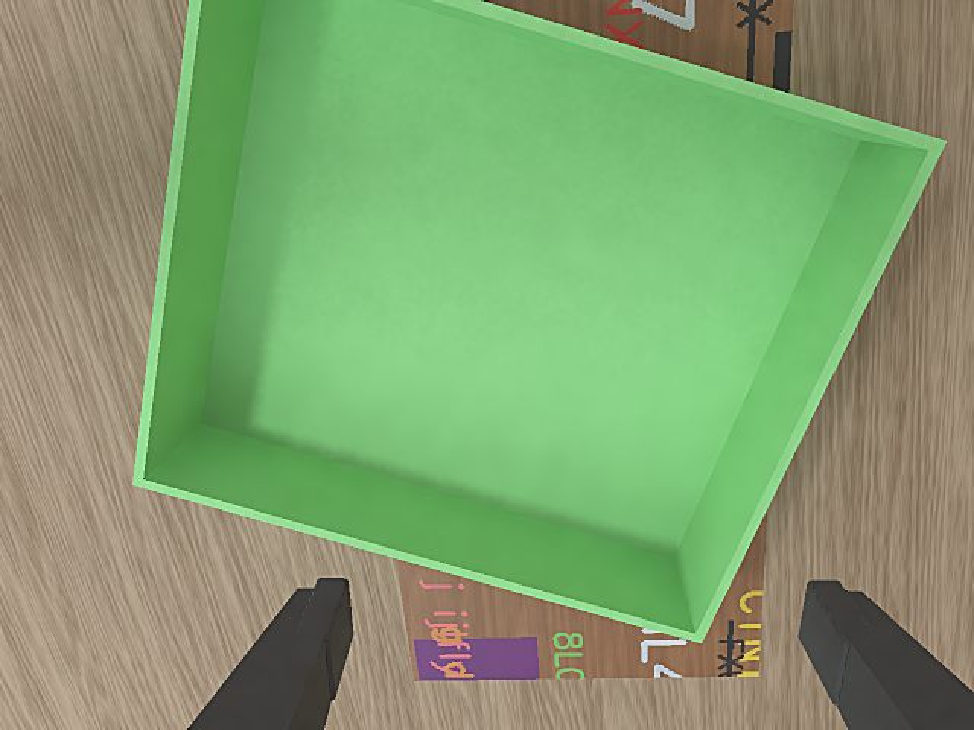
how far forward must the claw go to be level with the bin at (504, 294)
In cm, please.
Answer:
About 25.1 cm
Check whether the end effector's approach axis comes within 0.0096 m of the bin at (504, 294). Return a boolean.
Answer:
False
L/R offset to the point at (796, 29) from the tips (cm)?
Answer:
11.1 cm to the right
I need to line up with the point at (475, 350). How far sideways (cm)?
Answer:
2.7 cm to the left
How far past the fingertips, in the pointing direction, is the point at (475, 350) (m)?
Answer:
About 0.251 m
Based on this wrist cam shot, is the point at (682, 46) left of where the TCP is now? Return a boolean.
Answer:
False
